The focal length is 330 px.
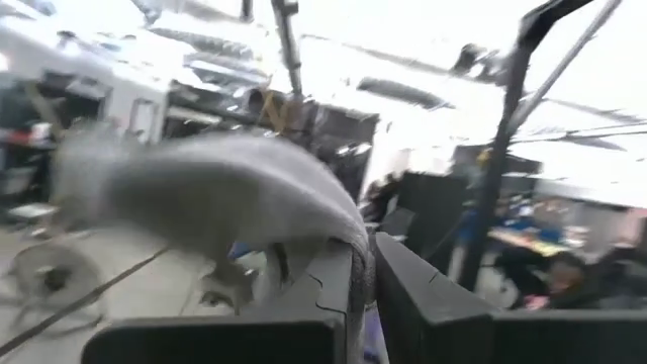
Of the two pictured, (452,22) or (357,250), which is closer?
(357,250)

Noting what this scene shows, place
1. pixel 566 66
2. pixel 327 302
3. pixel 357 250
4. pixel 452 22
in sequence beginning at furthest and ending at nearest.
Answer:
1. pixel 452 22
2. pixel 566 66
3. pixel 357 250
4. pixel 327 302

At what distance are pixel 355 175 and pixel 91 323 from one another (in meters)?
3.54

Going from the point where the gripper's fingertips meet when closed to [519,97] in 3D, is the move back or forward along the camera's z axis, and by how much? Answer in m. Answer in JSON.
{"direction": "forward", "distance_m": 0.561}

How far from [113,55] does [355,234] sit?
530.9 centimetres

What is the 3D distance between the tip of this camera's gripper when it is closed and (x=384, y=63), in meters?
4.23

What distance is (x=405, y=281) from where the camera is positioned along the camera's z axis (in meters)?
0.07

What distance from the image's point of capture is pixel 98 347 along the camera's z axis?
0.116 feet

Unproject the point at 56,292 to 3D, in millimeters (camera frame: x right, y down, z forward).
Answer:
(-1859, 739, 2231)

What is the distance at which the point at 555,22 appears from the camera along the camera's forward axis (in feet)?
2.01

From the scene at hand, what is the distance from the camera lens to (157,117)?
4426 millimetres

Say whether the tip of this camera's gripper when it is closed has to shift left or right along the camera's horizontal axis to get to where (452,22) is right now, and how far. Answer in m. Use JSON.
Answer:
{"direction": "right", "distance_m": 1.150}

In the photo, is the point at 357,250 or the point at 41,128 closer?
the point at 357,250

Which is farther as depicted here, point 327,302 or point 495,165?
point 495,165

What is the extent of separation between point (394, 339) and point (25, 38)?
5.35 m

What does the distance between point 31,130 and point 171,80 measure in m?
1.63

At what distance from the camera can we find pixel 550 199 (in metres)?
4.55

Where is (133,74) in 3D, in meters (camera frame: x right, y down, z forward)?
(-2.557, -1.478, 4.320)

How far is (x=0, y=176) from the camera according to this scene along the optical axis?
133.85 inches

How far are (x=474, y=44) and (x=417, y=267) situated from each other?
3823 mm

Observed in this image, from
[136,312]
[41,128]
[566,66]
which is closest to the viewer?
[566,66]

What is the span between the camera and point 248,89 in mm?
4346

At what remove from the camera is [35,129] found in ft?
11.66

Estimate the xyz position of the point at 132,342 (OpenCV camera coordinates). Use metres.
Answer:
(-0.021, 0.017, 0.035)

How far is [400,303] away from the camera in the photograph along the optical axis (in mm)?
70

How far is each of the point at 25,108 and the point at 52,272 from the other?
2.47 meters

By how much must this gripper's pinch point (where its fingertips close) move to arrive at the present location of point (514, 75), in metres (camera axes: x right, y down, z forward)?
(0.382, -0.249, 0.569)
